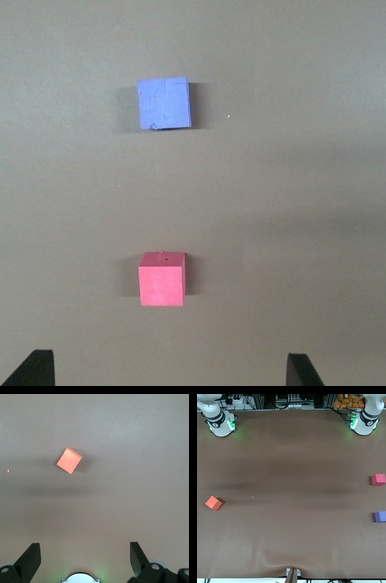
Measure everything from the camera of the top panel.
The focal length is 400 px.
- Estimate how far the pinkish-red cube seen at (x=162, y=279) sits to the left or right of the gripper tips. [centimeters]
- I'd say 4 centimeters left.
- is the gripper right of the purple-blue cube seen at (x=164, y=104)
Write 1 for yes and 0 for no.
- 1
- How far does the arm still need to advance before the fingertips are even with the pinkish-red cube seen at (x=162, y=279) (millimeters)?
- 378 millimeters or so.
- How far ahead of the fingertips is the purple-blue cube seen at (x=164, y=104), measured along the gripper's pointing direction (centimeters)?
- Close to 34 centimeters.
